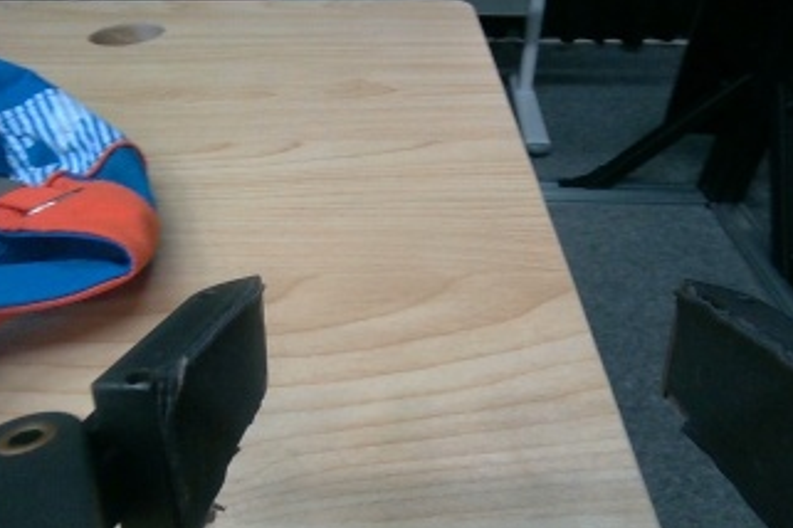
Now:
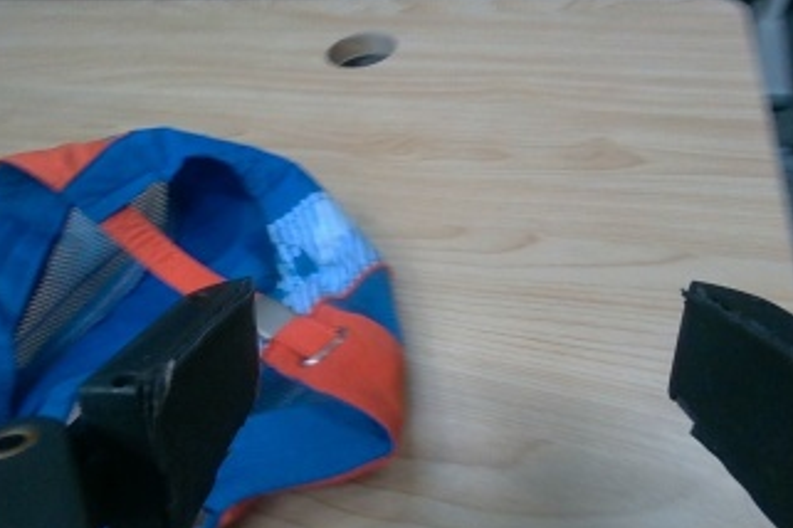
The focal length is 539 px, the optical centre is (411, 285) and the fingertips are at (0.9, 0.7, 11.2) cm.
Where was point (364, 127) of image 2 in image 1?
[127, 84]
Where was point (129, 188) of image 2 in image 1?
out of view
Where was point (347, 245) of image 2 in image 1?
[88, 127]
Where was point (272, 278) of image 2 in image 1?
[0, 171]
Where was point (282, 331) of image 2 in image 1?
[3, 196]
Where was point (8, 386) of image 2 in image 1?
out of view
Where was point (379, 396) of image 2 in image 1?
[119, 230]
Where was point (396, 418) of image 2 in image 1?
[145, 253]
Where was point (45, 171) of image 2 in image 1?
out of view
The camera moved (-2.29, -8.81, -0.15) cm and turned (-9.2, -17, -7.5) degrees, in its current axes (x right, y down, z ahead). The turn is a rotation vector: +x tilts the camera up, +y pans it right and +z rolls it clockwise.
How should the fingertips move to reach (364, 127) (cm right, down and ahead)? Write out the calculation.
Match in image 1: (127, 84)
Lens distortion: small
With the camera's turn undone = (127, 84) rotated by (9.2, 17, 7.5) degrees = (327, -21)
Shift in y = -21 - 127 = -148 px
Pixels from centre = -21 - 285 = -306 px
Depth = (focal length * move down - pixels from centre * move ahead) / shift = (539 * (-8.81) - (-306) * (-0.15)) / (-148) = (-4748.59 - 45.9) / (-148) = -4794.49 / (-148) = 32.4 cm
Right of the camera = (x - centre x) * depth / focal length = (364 - 411) * 32.4 / 539 = -2.8 cm
Down from the camera = (y - centre y) * depth / focal length = (127 - 285) * 32.4 / 539 = -9.5 cm
From the fingertips = (right, down, depth) - fingertips = (-2.8, -9.5, 32.4) - (0.9, 0.7, 11.2) = (-3.7, -10.2, 21.2) cm
Would the fingertips close on that exact spot? no
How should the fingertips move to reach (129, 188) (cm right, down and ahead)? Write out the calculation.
Match in image 1: out of view, so can't triangulate
Depth ~ 22.9 cm
Right of the camera = (x - centre x) * depth / focal length = (129 - 411) * 22.9 / 539 = -12.0 cm
Down from the camera = (y - centre y) * depth / focal length = (188 - 285) * 22.9 / 539 = -4.1 cm
From the fingertips = (right, down, depth) - fingertips = (-12.0, -4.1, 22.9) - (0.9, 0.7, 11.2) = (-12.9, -4.8, 11.7) cm
Would the fingertips close on that exact spot? no
